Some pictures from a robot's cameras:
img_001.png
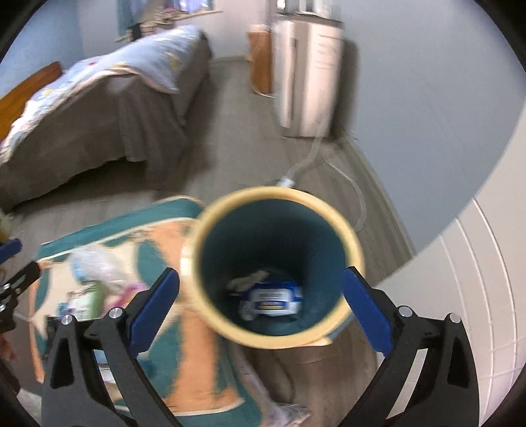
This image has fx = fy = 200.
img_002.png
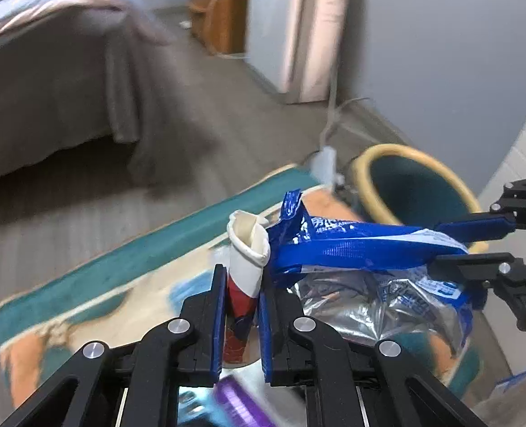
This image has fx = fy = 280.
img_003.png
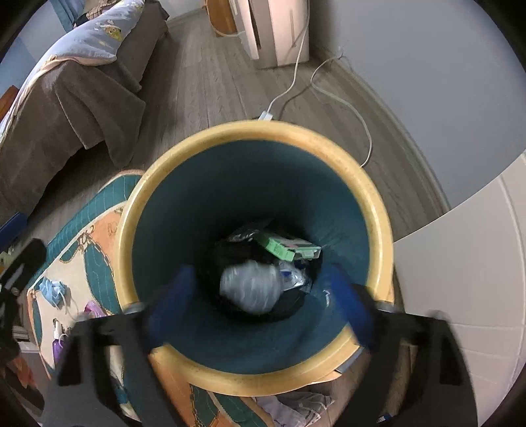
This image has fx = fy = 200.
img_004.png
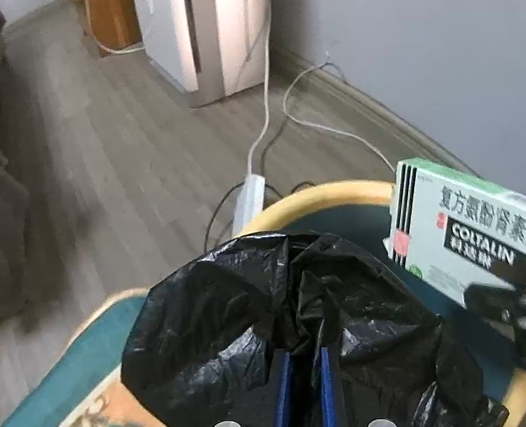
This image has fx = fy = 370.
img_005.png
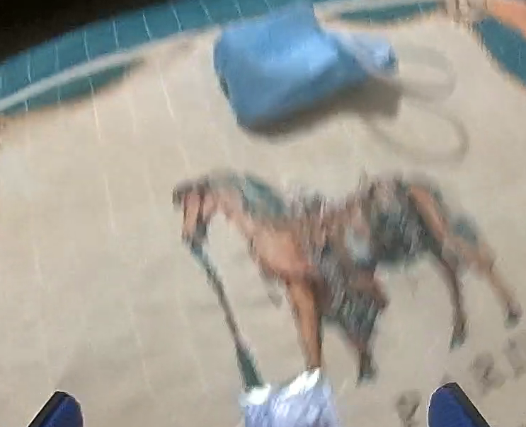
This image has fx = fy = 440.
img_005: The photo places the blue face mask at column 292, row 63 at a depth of 18.9 centimeters.
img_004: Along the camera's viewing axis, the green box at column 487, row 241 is 16.1 centimeters out.
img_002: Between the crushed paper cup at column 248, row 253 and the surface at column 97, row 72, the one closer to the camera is the crushed paper cup at column 248, row 253.
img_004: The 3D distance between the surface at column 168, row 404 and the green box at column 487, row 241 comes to 17.0 centimeters.
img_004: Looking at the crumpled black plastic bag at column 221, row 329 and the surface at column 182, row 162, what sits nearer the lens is the crumpled black plastic bag at column 221, row 329.
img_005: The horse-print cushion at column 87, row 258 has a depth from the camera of 16.7 centimeters.
